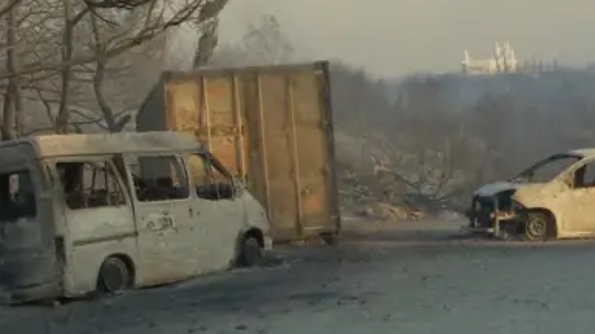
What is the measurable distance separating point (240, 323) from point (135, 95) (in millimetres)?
33379

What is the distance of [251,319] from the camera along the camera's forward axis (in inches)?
452

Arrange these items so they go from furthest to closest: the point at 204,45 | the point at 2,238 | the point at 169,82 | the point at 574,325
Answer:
the point at 204,45
the point at 169,82
the point at 2,238
the point at 574,325

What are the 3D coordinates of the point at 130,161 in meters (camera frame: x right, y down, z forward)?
(-2.09, -0.07, 14.66)

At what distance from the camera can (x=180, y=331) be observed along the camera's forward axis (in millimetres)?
11016

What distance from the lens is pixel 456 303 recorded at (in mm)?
11367

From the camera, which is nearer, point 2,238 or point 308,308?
point 308,308

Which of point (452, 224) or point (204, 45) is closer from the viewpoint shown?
point (452, 224)

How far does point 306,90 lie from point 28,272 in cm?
722

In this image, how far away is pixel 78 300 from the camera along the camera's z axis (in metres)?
14.1

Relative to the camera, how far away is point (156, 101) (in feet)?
65.9

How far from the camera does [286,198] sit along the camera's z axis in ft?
64.7

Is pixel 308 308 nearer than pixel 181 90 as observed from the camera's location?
Yes

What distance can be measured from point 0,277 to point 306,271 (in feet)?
13.3

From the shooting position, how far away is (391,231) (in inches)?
992

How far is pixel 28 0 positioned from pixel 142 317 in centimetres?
1950

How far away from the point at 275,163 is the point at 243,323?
28.6 ft

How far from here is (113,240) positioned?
46.6 feet

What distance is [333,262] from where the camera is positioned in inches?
665

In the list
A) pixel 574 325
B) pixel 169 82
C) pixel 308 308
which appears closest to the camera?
pixel 574 325

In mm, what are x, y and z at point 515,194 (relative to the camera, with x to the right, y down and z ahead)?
(3620, 449, 19196)

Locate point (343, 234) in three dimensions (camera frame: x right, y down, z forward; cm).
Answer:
(96, 139, 2392)

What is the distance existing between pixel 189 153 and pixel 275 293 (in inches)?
118
